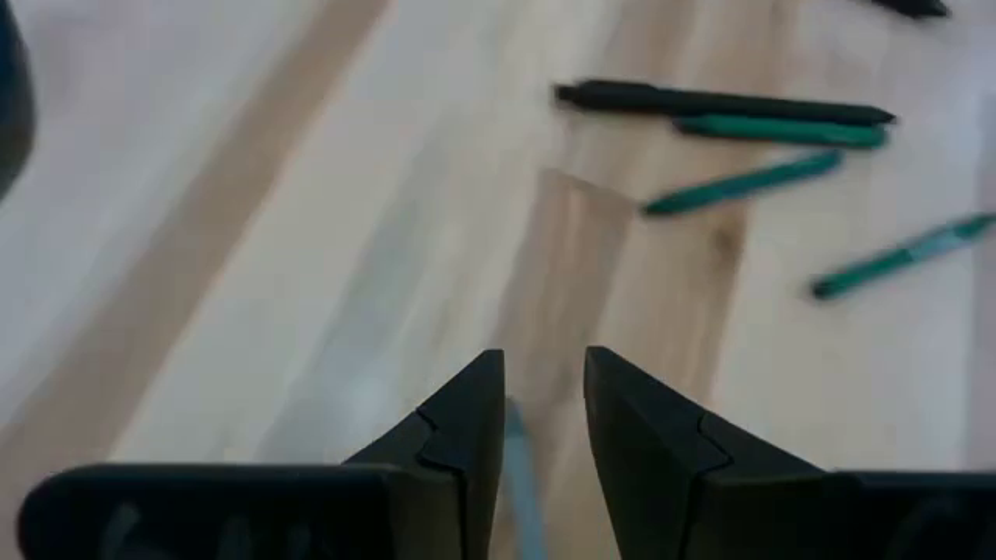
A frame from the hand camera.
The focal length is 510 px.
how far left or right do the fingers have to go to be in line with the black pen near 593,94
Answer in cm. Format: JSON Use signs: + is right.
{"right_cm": 2.7}
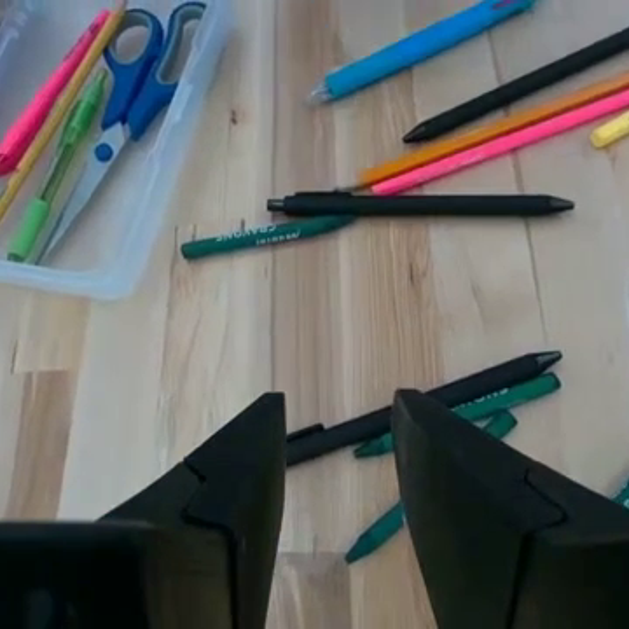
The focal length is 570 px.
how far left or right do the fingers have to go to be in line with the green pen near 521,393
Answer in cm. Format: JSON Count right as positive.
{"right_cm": 8.4}
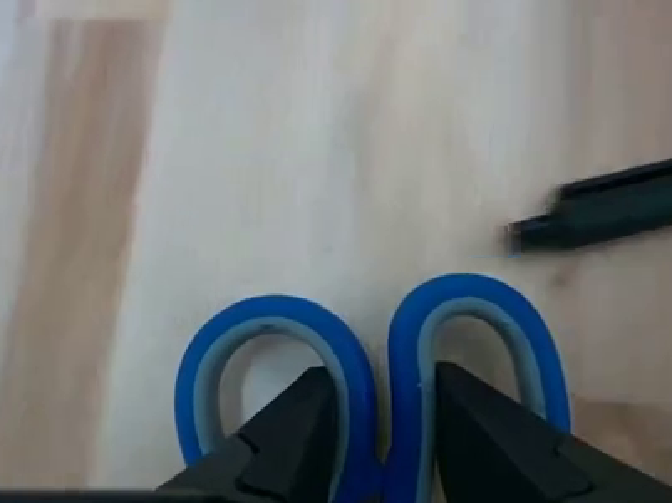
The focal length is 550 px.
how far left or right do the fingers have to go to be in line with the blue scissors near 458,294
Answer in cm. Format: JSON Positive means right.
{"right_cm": 1.2}
